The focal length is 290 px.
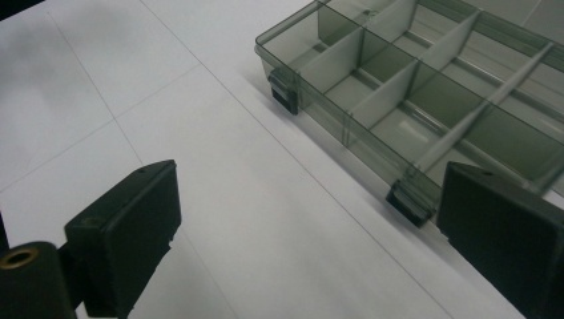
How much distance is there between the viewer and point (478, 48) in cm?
23.5

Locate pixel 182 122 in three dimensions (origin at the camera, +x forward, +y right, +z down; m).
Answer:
(0.242, -0.082, -0.030)

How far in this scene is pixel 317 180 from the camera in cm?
20.2

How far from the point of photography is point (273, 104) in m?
0.24

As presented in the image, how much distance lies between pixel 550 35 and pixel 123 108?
0.37 metres

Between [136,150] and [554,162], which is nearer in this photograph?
[554,162]

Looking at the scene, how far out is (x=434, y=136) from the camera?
0.20 meters

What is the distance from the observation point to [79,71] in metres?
0.29

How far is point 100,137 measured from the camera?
0.25m

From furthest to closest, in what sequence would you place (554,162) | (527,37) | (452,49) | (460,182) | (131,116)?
(131,116) > (452,49) > (527,37) > (554,162) > (460,182)

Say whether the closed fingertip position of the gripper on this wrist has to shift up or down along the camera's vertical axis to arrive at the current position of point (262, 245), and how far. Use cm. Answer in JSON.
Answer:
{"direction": "down", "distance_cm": 4.9}

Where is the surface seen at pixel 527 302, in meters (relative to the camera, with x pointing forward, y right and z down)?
(0.065, 0.055, 0.032)

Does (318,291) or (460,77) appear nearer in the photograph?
(318,291)

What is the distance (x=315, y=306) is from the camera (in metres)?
0.17

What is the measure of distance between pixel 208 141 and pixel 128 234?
168 millimetres

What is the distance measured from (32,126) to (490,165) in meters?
0.37

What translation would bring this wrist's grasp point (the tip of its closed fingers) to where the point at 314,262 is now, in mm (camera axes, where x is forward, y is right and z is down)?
(64, 11, 57)

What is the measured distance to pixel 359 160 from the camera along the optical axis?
204mm

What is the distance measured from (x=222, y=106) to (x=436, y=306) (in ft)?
0.67

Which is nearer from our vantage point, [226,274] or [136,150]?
[226,274]

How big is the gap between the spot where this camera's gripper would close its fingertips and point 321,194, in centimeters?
8.8

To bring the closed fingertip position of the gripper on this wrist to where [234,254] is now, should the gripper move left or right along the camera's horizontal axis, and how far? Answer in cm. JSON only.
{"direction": "left", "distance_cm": 3.9}

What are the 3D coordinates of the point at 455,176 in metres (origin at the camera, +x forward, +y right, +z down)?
(0.085, 0.051, 0.005)

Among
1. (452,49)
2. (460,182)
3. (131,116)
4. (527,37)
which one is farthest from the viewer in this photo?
(131,116)

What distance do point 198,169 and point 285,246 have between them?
0.09 meters

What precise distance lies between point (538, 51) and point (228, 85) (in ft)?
0.74

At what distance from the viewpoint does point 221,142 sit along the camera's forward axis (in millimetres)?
227
